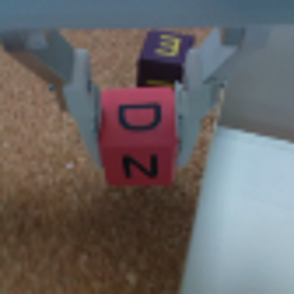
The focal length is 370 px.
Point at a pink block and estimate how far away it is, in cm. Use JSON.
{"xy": [138, 141], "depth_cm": 17.0}
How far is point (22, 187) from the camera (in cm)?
21.1
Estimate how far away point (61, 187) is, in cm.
21.2
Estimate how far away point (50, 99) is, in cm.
26.3
